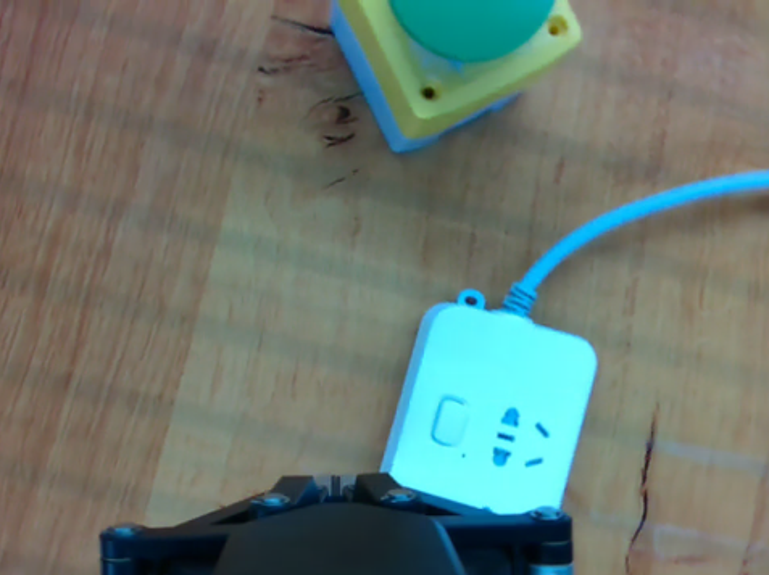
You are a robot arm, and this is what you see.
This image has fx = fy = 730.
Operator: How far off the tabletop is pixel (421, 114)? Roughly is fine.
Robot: 64 mm
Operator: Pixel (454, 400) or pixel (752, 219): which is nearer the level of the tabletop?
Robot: pixel (752, 219)
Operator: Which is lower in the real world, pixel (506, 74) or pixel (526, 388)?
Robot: pixel (526, 388)
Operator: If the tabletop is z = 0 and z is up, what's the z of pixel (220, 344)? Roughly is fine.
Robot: 0 mm
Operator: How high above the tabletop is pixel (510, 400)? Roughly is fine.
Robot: 31 mm
